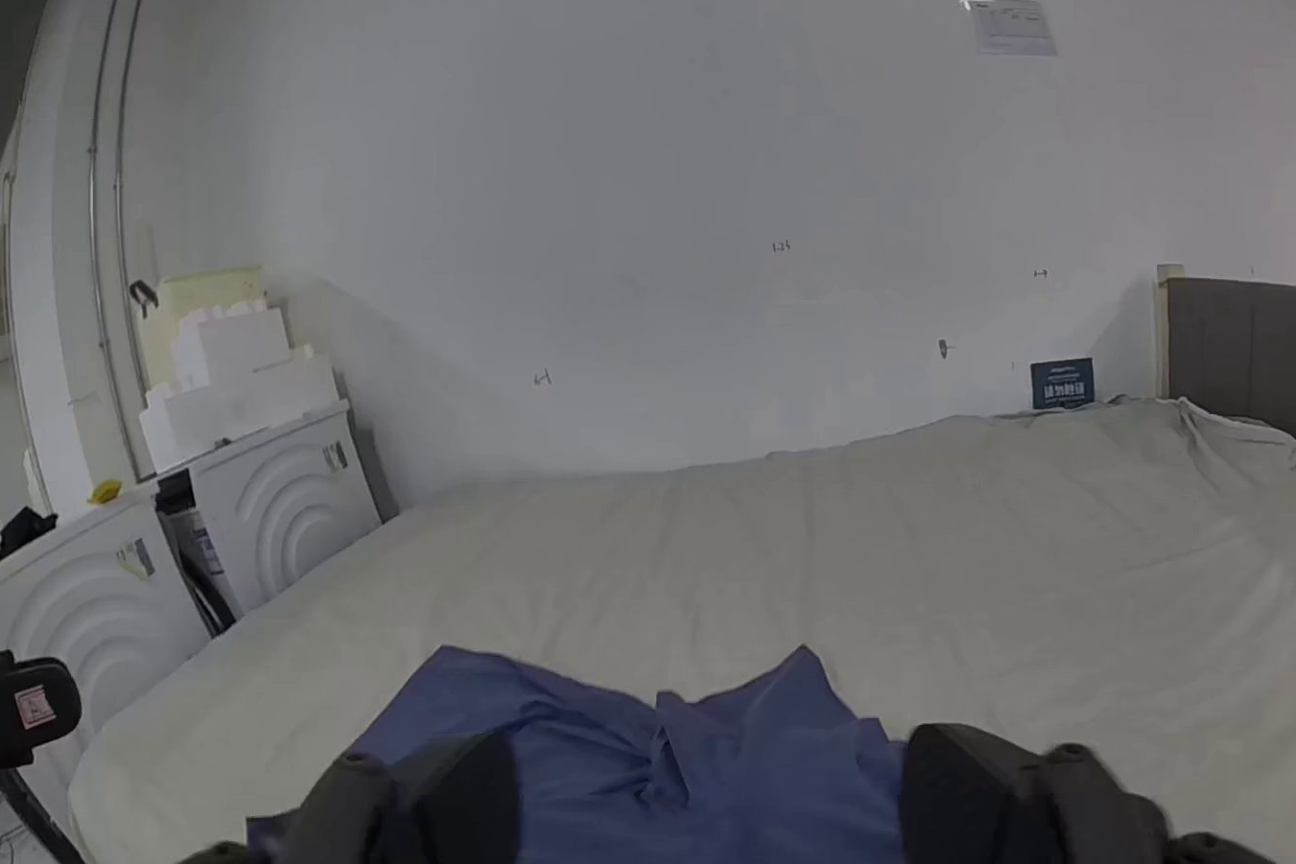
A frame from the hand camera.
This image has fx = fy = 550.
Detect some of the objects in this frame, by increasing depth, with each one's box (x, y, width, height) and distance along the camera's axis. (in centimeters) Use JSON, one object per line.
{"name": "white wavy cabinet", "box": [189, 403, 191, 213], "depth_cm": 102.8}
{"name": "dark blue sign", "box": [1030, 358, 66, 51], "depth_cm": 115.5}

